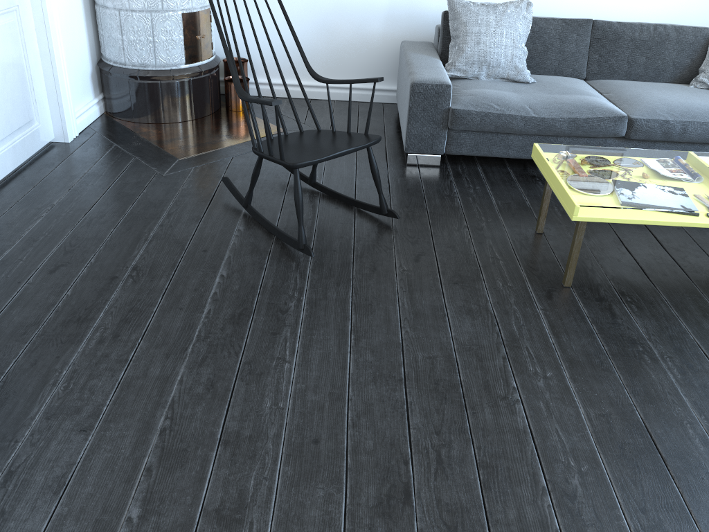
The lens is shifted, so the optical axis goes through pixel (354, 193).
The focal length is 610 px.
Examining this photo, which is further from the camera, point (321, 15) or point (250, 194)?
point (321, 15)

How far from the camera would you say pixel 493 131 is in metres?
3.29

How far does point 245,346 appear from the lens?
6.66ft

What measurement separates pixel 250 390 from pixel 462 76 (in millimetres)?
2410

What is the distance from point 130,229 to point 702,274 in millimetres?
2426

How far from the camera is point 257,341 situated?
2028 millimetres

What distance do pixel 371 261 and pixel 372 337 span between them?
0.48 metres

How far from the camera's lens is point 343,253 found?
8.38ft

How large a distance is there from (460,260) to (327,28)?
2.28 m

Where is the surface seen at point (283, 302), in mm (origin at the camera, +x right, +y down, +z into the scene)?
(-259, 398, 2227)

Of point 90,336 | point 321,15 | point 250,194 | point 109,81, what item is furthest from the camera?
point 321,15

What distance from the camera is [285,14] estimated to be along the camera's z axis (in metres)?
2.83

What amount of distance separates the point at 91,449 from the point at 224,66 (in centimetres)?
301

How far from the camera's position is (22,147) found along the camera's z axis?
313cm

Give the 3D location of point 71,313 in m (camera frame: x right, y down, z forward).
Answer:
(-0.98, 0.42, 2.11)

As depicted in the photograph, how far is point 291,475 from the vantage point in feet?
5.15

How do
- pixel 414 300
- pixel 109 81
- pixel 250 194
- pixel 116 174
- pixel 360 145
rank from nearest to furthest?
pixel 414 300 < pixel 360 145 < pixel 250 194 < pixel 116 174 < pixel 109 81

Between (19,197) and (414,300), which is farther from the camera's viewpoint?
(19,197)

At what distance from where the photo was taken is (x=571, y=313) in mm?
2255

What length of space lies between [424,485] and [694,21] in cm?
388

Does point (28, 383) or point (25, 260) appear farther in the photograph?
point (25, 260)

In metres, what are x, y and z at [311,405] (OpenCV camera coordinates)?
(-0.12, 0.62, 1.79)

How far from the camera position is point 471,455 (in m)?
1.65
